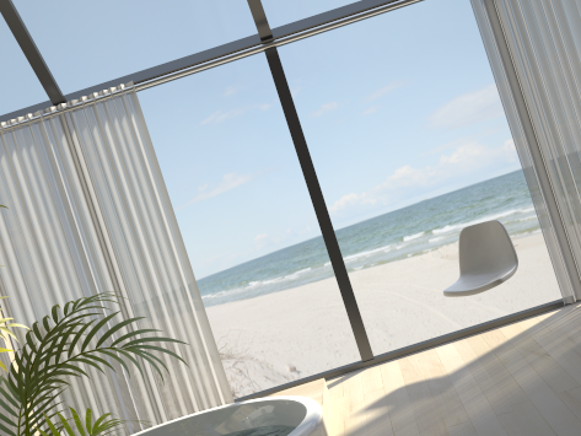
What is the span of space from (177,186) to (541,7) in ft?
35.4

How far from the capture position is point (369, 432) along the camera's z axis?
17.3ft

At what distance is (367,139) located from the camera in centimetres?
1687

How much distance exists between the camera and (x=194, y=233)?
659 inches

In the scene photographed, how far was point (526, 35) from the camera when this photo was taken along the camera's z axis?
6.42 metres

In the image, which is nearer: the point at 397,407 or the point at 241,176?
the point at 397,407

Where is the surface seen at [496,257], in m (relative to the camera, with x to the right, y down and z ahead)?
(1.20, 0.23, 6.31)

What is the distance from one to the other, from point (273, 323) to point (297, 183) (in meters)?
2.20

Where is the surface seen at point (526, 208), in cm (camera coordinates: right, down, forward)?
(362, -15, 1666)

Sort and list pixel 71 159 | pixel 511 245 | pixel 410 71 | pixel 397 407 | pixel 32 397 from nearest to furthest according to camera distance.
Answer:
pixel 32 397 → pixel 397 407 → pixel 511 245 → pixel 71 159 → pixel 410 71

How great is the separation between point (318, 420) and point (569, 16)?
2927 mm

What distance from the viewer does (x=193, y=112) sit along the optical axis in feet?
54.9

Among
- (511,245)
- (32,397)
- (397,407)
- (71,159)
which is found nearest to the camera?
(32,397)

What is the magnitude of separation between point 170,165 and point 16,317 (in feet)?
33.1

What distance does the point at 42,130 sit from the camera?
6619 millimetres

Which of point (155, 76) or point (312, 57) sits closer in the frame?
point (155, 76)

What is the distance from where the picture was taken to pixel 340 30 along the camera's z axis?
1678 cm

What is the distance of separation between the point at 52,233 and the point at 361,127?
1061cm

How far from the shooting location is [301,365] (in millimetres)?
17018

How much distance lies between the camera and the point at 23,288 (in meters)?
6.71

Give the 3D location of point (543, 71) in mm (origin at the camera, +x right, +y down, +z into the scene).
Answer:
(1522, -879, 6485)

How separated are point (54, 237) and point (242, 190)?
10.3 metres
